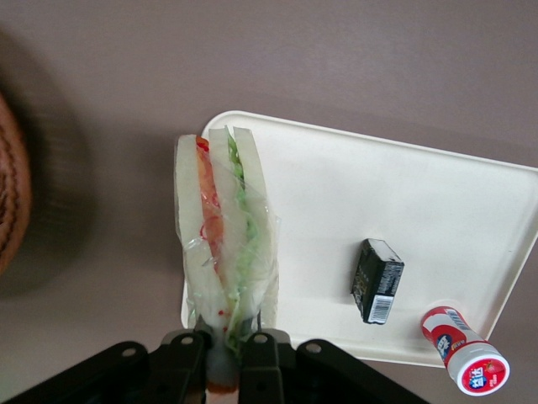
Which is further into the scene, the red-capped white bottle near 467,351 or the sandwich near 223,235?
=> the red-capped white bottle
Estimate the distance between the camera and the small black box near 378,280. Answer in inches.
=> about 12.8 inches
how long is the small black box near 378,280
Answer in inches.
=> about 3.4 inches
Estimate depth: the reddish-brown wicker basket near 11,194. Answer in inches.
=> about 10.7 inches
